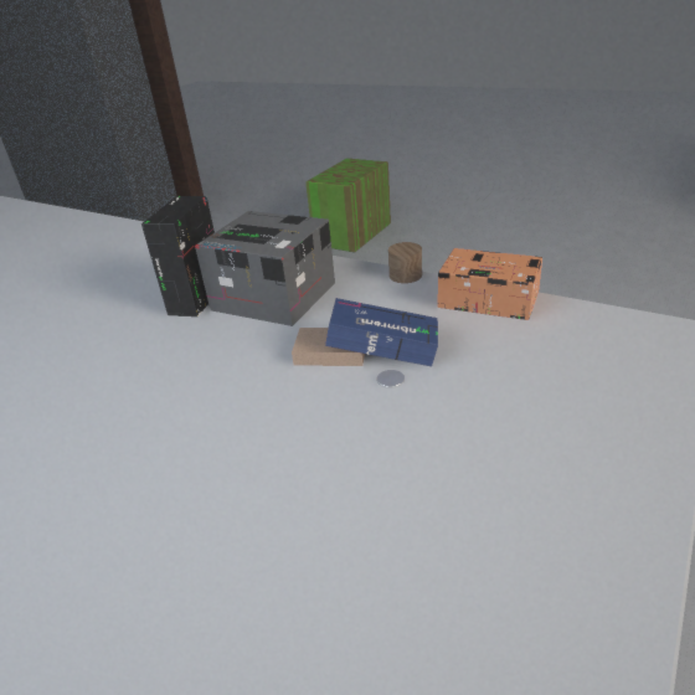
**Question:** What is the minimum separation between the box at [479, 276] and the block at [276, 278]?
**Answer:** about 122 mm

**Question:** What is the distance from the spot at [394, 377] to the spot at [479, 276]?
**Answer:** about 137 mm

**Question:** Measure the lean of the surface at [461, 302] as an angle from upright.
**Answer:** about 0°

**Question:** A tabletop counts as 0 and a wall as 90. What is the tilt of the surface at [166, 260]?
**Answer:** about 90°

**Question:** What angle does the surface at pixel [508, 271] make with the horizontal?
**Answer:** about 0°

